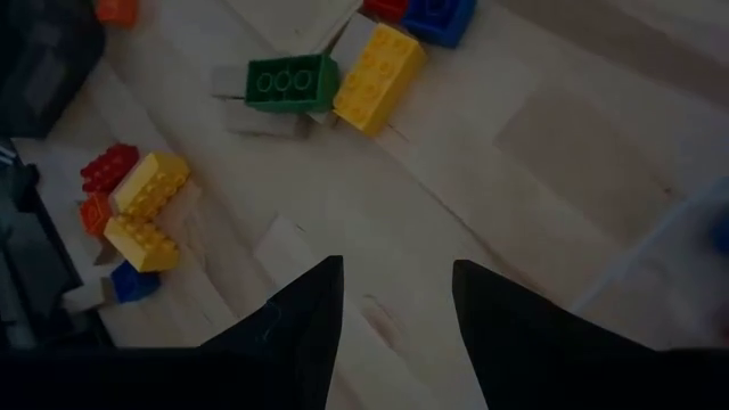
Coming at the green brick at (x=292, y=84) from the side nearest the gripper: is that from the right or left in the image?
Right.

Suppose the blue brick at (x=436, y=21) leans over sideways onto the green brick at (x=292, y=84). Which side of the blue brick at (x=436, y=21) should be propped, right or left, camera's view?
Left.

